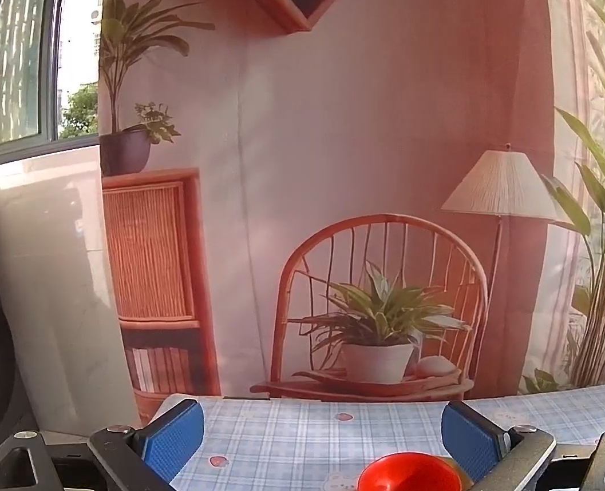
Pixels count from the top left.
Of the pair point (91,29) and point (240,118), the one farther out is point (91,29).
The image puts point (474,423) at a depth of 4.2 inches.
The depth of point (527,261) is 29.9 inches.
